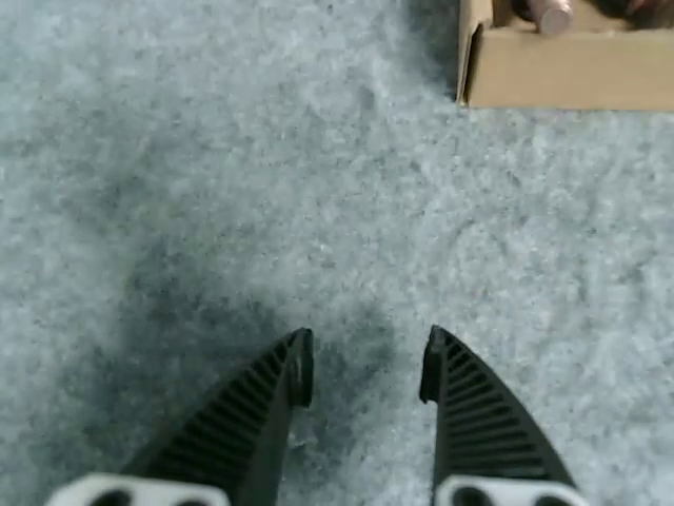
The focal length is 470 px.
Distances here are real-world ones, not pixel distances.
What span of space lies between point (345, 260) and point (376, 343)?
28 mm

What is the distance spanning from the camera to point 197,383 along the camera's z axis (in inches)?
5.76

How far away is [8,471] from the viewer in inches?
5.65

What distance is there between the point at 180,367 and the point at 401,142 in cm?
10.3

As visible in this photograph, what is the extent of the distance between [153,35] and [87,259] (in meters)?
0.09

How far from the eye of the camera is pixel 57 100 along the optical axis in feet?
0.60

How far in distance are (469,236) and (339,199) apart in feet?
0.14

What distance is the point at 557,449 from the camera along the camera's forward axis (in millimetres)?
134

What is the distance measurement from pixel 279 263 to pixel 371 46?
3.48 inches

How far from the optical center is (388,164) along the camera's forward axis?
0.16 metres

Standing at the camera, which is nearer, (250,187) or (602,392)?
(602,392)

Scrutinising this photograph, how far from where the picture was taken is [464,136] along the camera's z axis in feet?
0.53

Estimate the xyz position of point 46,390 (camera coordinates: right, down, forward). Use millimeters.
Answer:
(-95, 43, 150)

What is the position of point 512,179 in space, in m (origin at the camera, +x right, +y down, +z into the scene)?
(0.054, -0.024, 0.157)

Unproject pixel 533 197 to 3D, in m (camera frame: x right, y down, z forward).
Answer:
(0.060, -0.018, 0.154)

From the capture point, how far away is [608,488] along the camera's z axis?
0.13 meters

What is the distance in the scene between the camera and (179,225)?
0.16 metres

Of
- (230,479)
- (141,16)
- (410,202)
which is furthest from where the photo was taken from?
(141,16)

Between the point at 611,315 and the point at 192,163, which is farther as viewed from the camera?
the point at 192,163

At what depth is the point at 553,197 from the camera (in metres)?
0.15

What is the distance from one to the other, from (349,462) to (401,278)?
56 millimetres

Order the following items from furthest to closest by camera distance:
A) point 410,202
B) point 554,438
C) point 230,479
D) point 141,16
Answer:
point 141,16 > point 410,202 > point 554,438 > point 230,479

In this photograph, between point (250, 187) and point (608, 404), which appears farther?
point (250, 187)
